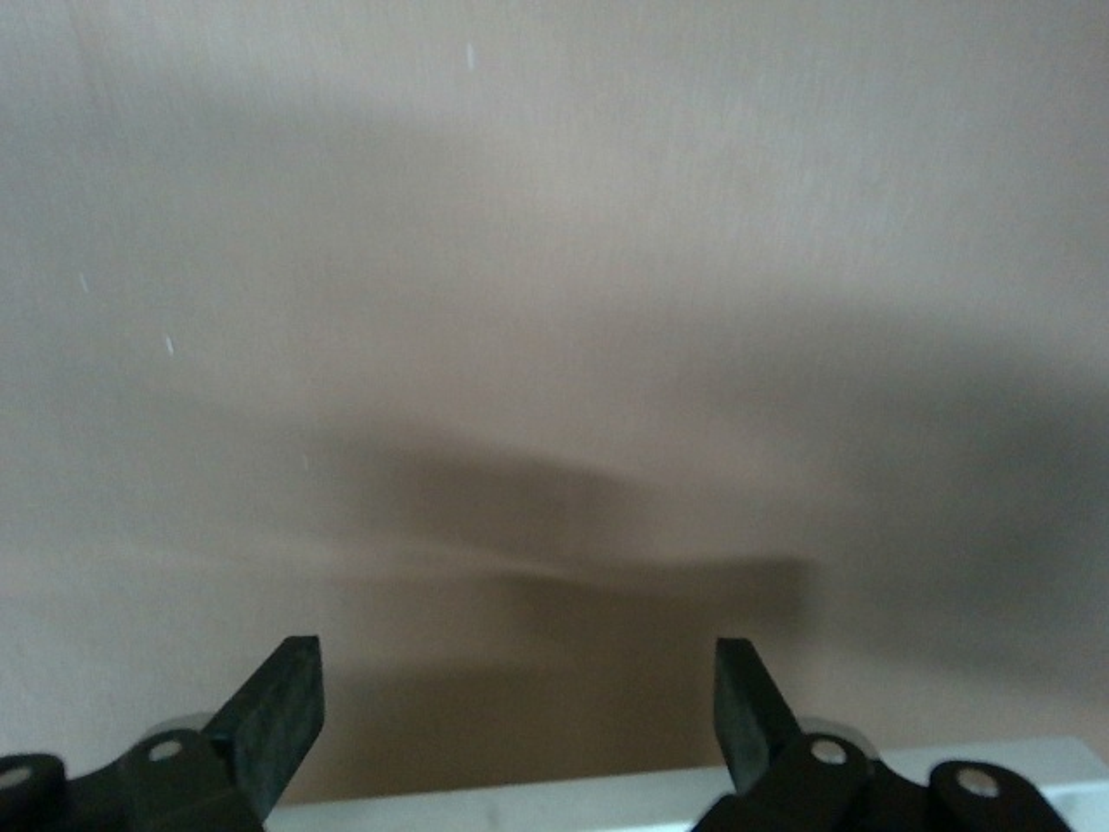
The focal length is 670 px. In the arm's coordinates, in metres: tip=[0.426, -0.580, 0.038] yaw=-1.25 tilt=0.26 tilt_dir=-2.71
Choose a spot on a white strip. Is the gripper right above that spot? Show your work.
White strip: pixel (518, 808)
Going straight down, the gripper lands at: (521, 577)
Gap right in the picture ≈ 0.000 m
Gap up in the picture ≈ -0.005 m
Picture right, in the arm's axes = (cos(yaw), sin(yaw)) = (cos(-1.25), sin(-1.25)) = (0.315, -0.949)
Picture up, in the arm's axes = (-sin(yaw), cos(yaw)) = (0.949, 0.315)
Move = gap right · picture right + gap up · picture up = 0.000 · (0.315, -0.949) + (-0.005) · (0.949, 0.315) = (-0.005, -0.002) m
Goal = tip + move = (0.426, -0.580) + (-0.005, -0.002) = (0.421, -0.582) m
Length of the move = √((-0.005)² + (-0.002)²) = 0.005 m
Lined up (within 0.02 m)? 0.005 < 0.02, so yes
